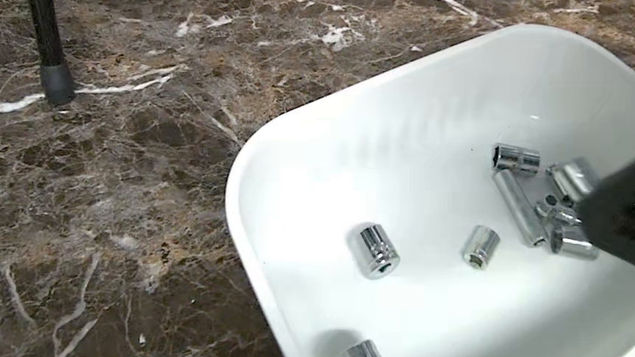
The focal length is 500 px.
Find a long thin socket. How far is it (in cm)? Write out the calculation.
Position in the image: (508, 185)
Edges: (501, 170), (539, 245)
Apparent size = sqrt((539 - 501)^2 + (245 - 170)^2) = 84 px
Physical size ≈ 4.7 cm
Distance = focal length * physical size / apparent size = 500 * 4.7 / 84 = 28.0 cm
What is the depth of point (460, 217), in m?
0.290
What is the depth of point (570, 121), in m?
0.318
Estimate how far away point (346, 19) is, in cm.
40.2
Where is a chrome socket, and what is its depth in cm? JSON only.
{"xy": [483, 240], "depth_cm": 27.7}
